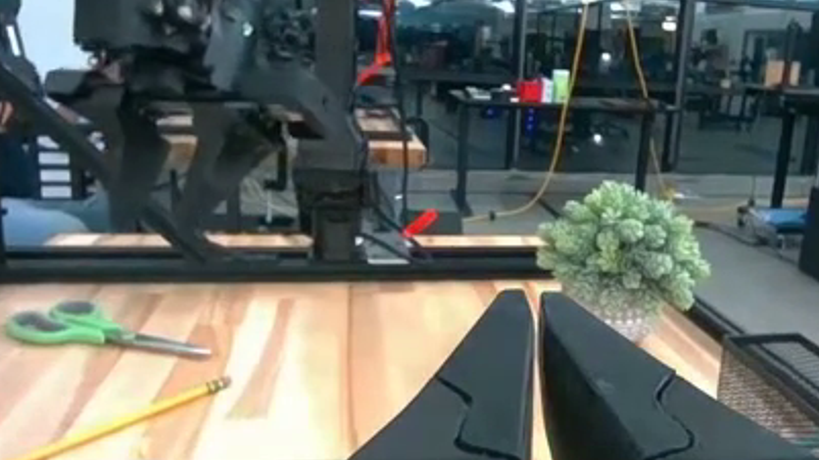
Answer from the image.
Suppose a fan blew on the plant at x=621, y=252 from the side that faces away from the centre of the picture. Which way would it get pushed, left or right?
Answer: Left
Listing them left to right as the camera sees them, which should I name first, the green-handled scissors or the plant?
Answer: The green-handled scissors
In the picture, is moving to the green-handled scissors from the centre a move away from or towards the right edge?
Answer: Away from
Rotating the picture 90 degrees counterclockwise, which would sit farther left, the green-handled scissors or the plant?
Answer: The plant
Reading the image from its top edge downward, does the green-handled scissors come before the plant?
Answer: No
